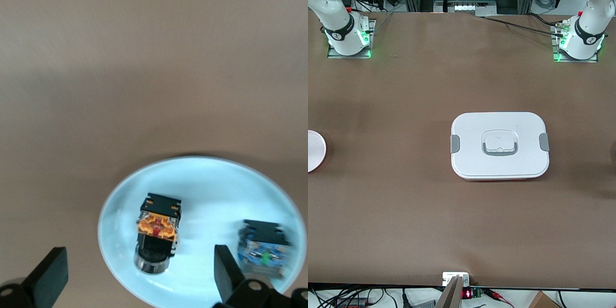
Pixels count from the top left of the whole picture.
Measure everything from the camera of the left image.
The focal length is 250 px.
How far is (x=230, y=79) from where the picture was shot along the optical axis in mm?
187

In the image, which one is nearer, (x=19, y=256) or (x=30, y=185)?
(x=30, y=185)

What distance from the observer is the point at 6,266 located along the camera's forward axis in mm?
315

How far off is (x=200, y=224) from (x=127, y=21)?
186 millimetres

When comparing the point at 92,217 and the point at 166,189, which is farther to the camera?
the point at 92,217

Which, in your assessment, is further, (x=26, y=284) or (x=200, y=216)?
(x=200, y=216)

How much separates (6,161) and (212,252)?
22.7cm

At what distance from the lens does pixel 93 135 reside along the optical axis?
0.22 m

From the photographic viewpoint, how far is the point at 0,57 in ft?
0.69

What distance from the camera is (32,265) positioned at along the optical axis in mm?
306

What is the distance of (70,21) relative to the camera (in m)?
0.19

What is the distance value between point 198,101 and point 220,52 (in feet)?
0.13

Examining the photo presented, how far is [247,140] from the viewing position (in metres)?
0.20

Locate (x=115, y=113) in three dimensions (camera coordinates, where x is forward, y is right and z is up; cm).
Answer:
(21.2, -3.3, 3.5)

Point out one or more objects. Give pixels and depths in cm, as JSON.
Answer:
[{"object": "light blue plate", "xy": [207, 186], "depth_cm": 22.1}, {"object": "orange switch", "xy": [157, 239], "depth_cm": 21.7}]

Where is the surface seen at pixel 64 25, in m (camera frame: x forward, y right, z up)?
(0.192, -0.069, 0.099)

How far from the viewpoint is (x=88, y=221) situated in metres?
0.26

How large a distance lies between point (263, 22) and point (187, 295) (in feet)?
0.89
